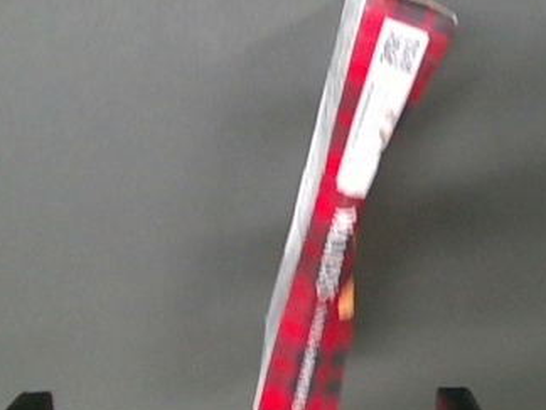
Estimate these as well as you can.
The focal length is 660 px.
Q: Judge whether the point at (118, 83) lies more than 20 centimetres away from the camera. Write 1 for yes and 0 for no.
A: 1
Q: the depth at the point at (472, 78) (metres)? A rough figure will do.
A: I'd say 0.37 metres.
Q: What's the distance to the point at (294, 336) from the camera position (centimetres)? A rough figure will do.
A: Around 31 centimetres.
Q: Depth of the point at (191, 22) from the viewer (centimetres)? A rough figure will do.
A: About 37 centimetres from the camera.
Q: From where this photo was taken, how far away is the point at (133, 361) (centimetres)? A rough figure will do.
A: 44 centimetres.
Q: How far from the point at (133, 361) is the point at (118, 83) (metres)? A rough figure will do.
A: It's about 0.18 metres.
